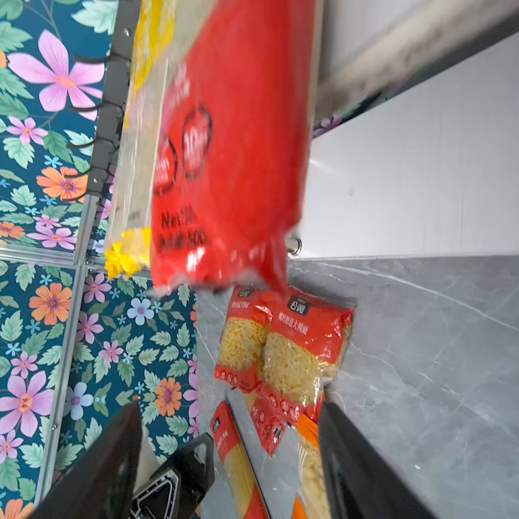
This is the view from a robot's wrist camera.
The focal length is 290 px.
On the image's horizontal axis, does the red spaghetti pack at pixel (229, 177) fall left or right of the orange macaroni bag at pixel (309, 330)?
Left.
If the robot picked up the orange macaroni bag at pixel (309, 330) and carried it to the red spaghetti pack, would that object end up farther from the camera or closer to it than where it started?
Closer.
